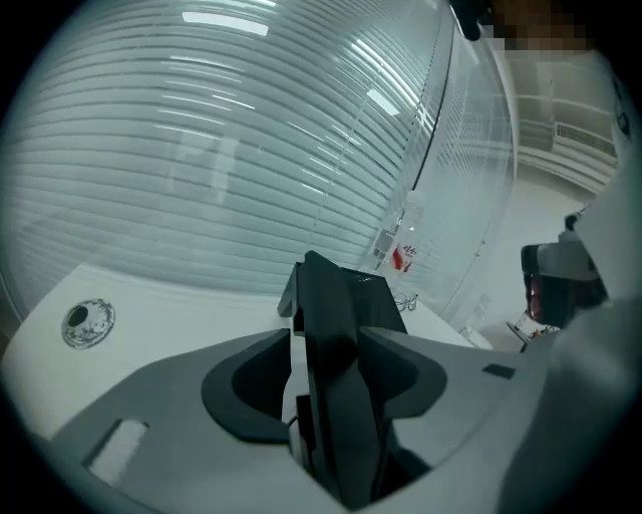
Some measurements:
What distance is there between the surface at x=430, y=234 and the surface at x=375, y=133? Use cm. Looks like 34.0 cm.
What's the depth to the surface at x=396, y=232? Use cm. Roughly 19.3 cm from the viewpoint.
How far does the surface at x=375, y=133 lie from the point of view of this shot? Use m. Maybe 0.211 m.
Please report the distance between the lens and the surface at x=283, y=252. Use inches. About 9.5 in.
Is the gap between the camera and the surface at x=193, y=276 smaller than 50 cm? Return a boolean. true
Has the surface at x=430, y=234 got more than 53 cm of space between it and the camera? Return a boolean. false
